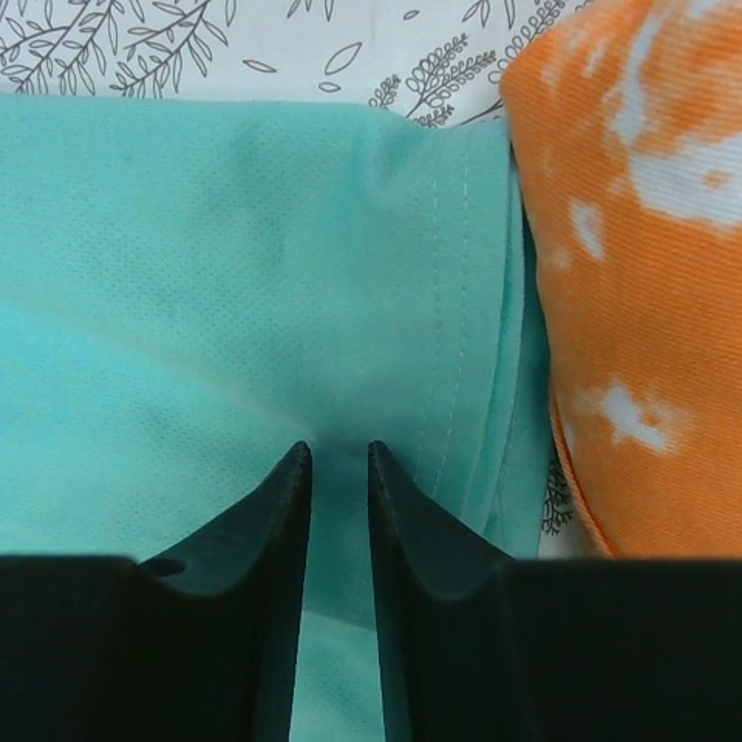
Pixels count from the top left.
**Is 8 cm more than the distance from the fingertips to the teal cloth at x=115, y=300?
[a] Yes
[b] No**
[a] Yes

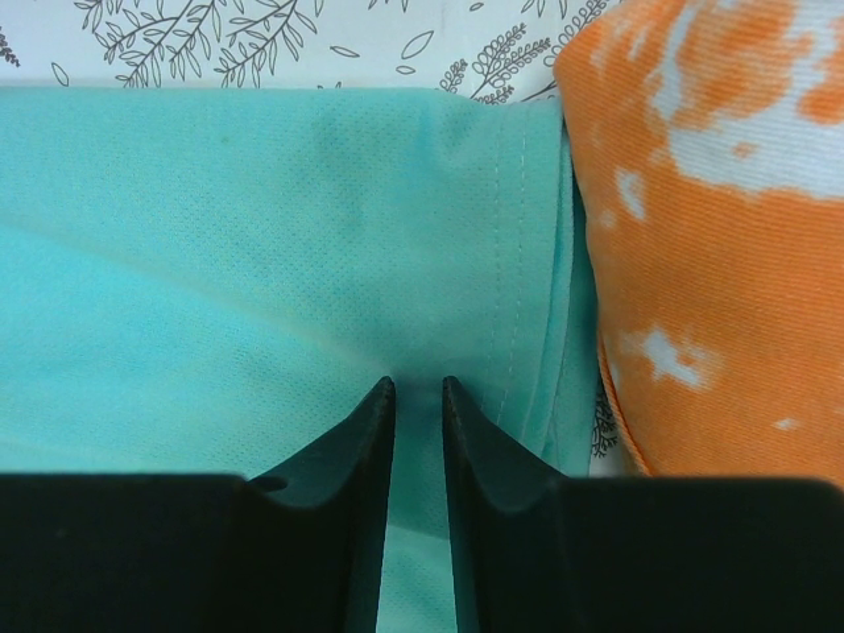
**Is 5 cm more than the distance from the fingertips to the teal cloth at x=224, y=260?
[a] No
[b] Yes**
[a] No

